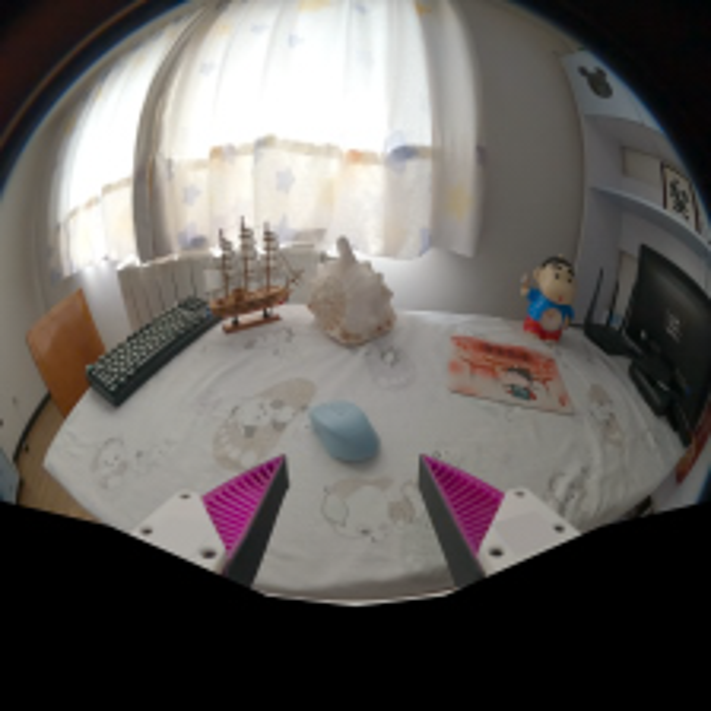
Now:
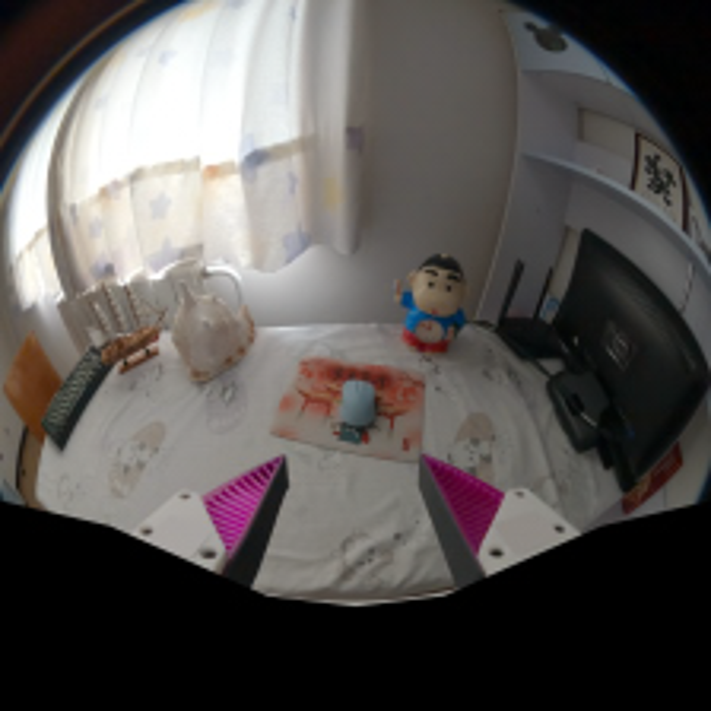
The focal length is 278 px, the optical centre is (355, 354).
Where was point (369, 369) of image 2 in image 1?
[511, 348]
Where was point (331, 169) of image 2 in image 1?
[459, 179]
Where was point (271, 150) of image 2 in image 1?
[419, 149]
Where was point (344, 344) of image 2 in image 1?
[481, 328]
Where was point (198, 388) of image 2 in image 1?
[349, 350]
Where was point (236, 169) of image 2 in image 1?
[379, 160]
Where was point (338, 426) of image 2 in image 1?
[508, 387]
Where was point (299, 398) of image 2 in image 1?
[465, 364]
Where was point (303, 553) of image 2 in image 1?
hidden
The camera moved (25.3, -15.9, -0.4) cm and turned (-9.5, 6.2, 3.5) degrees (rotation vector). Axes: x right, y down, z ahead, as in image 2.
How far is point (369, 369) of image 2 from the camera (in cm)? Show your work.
Same point in image 1: (511, 348)
Lens distortion: too large to triangulate
Depth by eye ~ 57.8 cm
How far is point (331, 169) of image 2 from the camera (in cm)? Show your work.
Same point in image 1: (459, 179)
Lens distortion: too large to triangulate
Depth by eye ~ 57.2 cm
